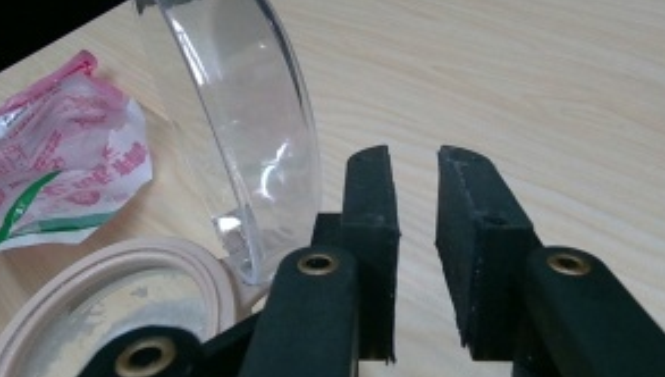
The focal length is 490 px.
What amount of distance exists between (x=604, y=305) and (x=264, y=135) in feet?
0.228

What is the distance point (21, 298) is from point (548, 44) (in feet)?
1.224

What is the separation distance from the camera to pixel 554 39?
339mm

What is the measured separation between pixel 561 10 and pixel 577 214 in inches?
7.76

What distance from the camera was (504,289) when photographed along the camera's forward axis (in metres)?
0.077

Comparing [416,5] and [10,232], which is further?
[416,5]

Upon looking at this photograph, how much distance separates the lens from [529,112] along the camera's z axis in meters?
0.299

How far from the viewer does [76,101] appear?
36.4 centimetres

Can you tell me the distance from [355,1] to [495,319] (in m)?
0.406

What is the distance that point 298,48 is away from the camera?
15.89 inches

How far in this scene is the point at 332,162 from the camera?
0.309 metres

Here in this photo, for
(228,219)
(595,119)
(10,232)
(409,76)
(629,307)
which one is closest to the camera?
(629,307)

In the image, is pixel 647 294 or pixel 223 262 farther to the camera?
pixel 647 294

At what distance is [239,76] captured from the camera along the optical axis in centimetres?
9.7

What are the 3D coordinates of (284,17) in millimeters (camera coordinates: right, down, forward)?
(-43, -157, 445)

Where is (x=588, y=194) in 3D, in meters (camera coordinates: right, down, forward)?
(0.136, 0.003, 0.251)

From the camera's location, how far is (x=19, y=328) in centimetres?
16.3

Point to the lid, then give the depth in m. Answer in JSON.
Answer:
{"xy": [232, 89], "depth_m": 0.097}
